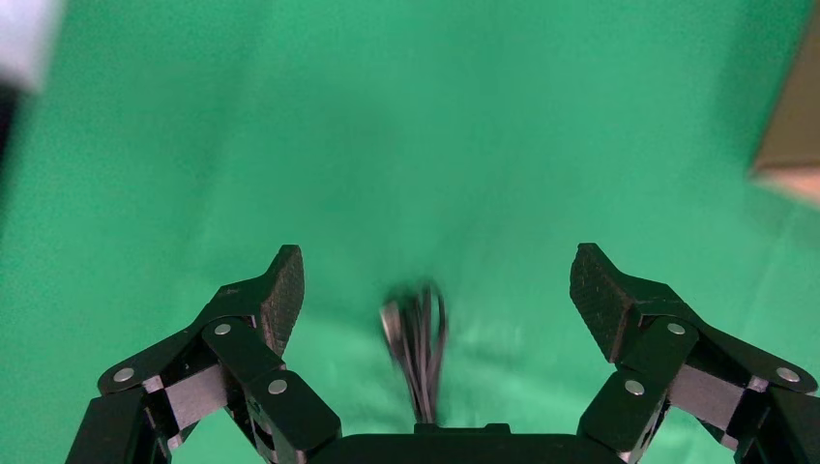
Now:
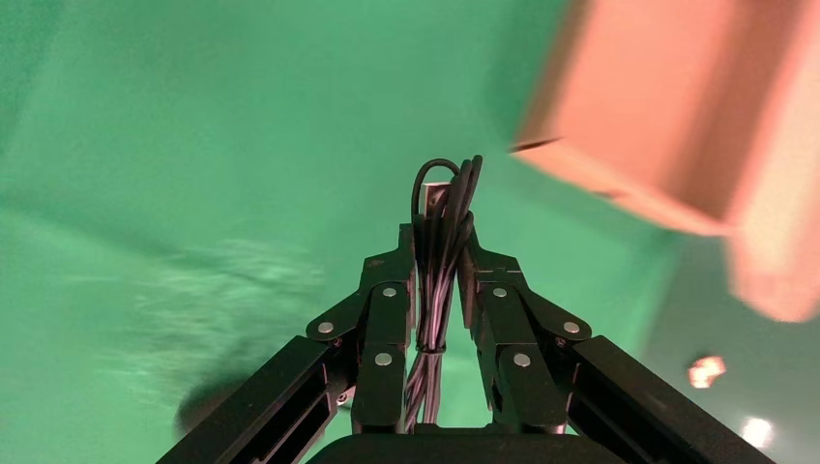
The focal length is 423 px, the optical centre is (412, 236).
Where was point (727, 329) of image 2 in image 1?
out of view
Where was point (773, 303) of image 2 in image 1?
out of view
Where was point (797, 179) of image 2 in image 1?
out of view
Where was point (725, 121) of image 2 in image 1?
out of view
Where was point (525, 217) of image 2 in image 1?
[753, 253]
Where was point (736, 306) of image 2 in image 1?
out of view
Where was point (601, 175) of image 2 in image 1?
out of view
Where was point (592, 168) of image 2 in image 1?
out of view
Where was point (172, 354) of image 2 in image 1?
hidden
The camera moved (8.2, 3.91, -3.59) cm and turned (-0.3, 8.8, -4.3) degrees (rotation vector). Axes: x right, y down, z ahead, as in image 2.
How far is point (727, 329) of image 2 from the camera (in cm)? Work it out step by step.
Same point in image 1: out of view, so can't triangulate
Depth by eye ~ 40.3 cm
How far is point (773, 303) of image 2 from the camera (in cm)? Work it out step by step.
Same point in image 1: out of view, so can't triangulate
Depth by eye ~ 41.8 cm
